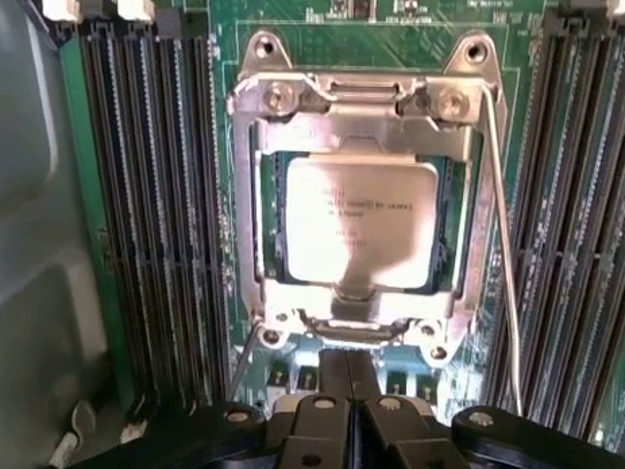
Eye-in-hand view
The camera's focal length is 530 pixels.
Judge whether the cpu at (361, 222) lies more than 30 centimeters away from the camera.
No.
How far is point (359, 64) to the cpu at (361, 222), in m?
0.044 meters.
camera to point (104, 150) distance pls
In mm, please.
162 millimeters.
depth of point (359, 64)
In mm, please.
144 millimeters.
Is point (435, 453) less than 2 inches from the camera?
No.
